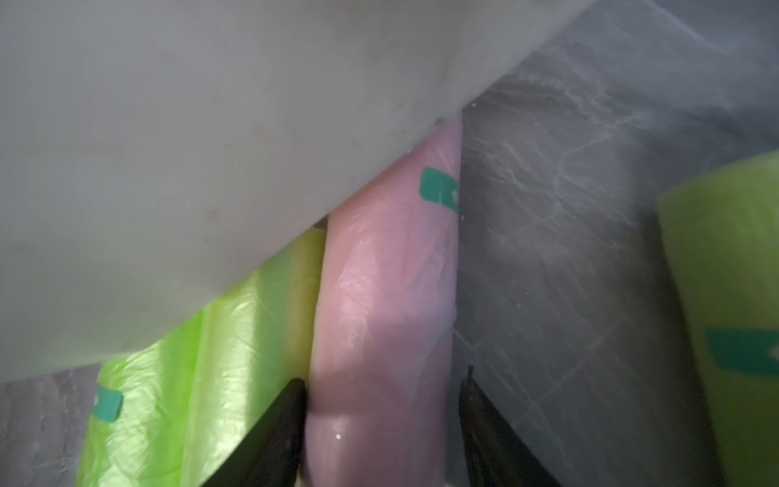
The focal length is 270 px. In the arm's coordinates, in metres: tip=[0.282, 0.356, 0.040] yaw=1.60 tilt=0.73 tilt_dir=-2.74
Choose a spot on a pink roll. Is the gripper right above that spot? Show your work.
Pink roll: pixel (385, 308)
Where the gripper would land: (383, 394)
Gap right in the image ~ 0.007 m
Gap up in the image ~ 0.028 m
Image right, in the arm's axes = (cos(yaw), sin(yaw)) = (cos(1.60), sin(1.60)) = (-0.029, 1.000)
Image up, in the arm's axes = (-sin(yaw), cos(yaw)) = (-1.000, -0.029)
Move = gap right * image right + gap up * image up = 0.007 * (-0.029, 1.000) + 0.028 * (-1.000, -0.029) = (-0.028, 0.006) m
Target = tip + move = (0.282, 0.356) + (-0.028, 0.006) = (0.254, 0.362) m
Length of the move = sqrt((-0.028)**2 + 0.006**2) = 0.029 m
Lined up (within 0.02 m)? 0.029 >= 0.02, so no
